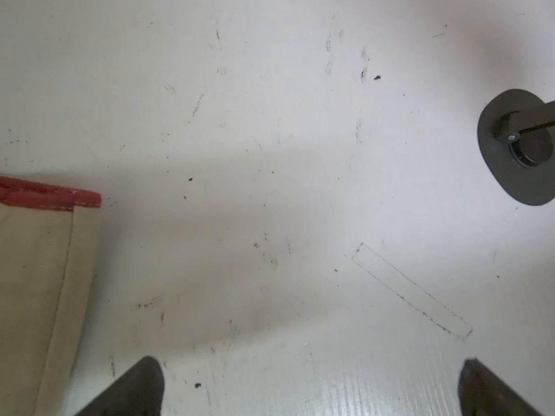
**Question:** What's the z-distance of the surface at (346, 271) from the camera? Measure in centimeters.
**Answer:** 17.5 cm

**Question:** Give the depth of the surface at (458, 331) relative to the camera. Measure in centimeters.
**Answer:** 17.8 cm

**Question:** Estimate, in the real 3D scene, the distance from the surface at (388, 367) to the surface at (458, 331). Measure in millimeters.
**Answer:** 52 mm

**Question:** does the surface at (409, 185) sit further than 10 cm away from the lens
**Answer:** yes

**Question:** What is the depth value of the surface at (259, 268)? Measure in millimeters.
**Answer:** 169 mm

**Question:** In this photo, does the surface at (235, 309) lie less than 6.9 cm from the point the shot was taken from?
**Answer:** no

